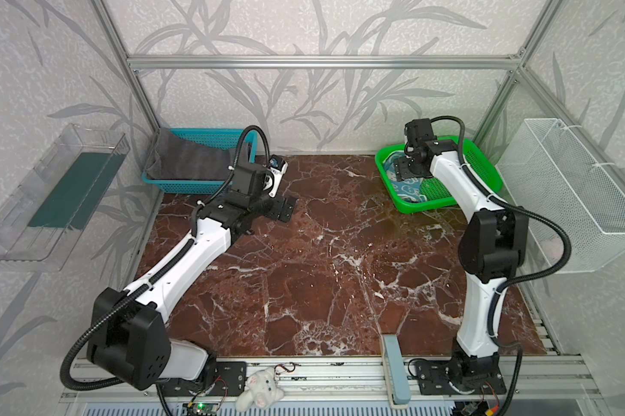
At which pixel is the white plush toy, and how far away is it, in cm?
(260, 391), 70.3 cm
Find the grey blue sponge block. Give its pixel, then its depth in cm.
(399, 384), 69.6 cm
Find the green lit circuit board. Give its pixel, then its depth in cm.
(200, 408), 72.1 cm
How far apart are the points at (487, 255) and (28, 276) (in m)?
0.903
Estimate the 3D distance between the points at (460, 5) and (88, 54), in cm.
100.8
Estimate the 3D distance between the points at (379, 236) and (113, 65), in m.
0.954
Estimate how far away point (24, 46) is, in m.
0.639
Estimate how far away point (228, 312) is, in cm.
85.4
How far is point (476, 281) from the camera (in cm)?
58.7
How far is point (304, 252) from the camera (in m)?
0.971
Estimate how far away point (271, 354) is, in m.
0.792
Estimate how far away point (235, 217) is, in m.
0.578
